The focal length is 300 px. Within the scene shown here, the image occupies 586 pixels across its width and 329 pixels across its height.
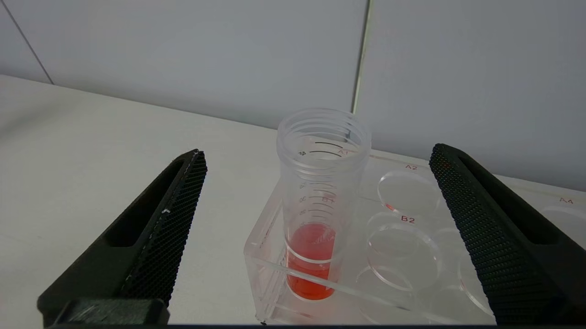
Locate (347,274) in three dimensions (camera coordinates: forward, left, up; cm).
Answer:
(17.8, -3.1, -6.4)

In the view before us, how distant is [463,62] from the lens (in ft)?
0.732

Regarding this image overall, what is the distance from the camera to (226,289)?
18.3 cm

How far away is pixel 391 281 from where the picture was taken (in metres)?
0.175

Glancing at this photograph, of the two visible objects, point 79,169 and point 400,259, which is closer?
point 400,259

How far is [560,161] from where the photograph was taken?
24.8 centimetres

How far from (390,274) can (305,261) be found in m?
0.081

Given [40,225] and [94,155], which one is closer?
[40,225]

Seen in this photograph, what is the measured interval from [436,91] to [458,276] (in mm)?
145

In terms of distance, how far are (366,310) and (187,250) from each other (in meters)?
0.121

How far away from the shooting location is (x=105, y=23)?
0.990ft

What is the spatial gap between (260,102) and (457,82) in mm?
179

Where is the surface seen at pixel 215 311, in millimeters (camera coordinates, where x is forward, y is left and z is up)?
(172, 47, -83)

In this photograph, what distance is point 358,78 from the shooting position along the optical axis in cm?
25.7

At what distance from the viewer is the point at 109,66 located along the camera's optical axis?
340 millimetres

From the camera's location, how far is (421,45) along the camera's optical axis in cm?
22.4
